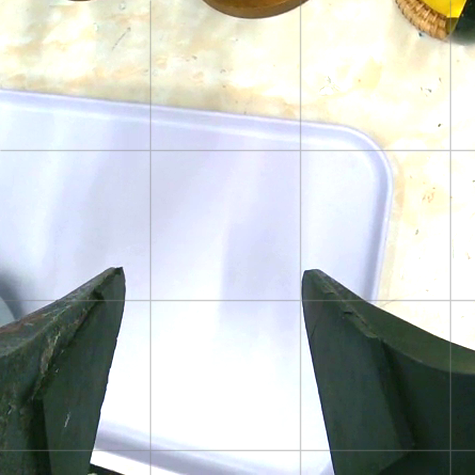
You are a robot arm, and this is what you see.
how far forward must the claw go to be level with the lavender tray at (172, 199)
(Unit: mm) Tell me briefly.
About 105 millimeters.

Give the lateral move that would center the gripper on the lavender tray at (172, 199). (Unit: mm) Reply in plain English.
Roughly 29 millimeters to the left for the lavender tray at (172, 199).

